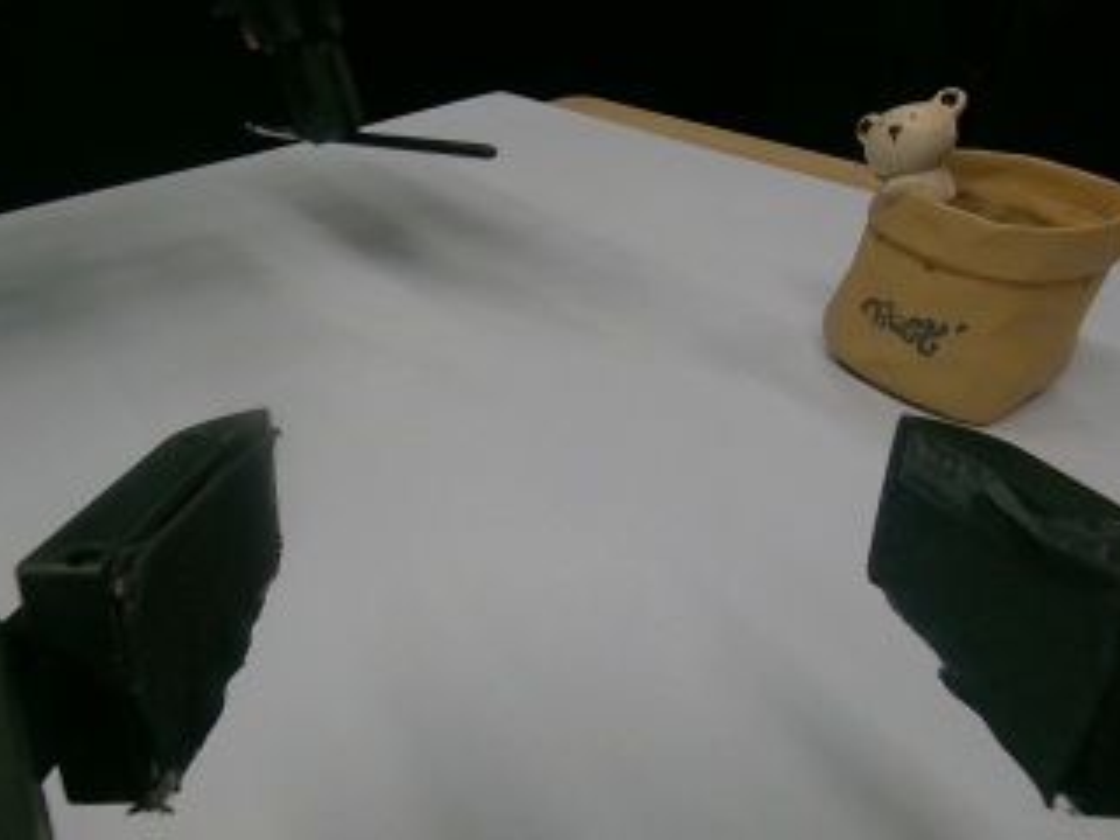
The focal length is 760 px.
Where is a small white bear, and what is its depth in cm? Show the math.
Pixel: (911, 134)
Endpoints: (907, 192), (912, 104)
Span in pixels = √((912 - 907)² + (192 - 104)²) = 88 px
Real span ≈ 2.8 cm
Distance from the camera = focal length · real span / span in pixels = 760 · 2.8 / 88 = 24.2 cm
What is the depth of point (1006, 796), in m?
0.172
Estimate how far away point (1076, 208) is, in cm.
26.8
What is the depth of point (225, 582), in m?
0.081
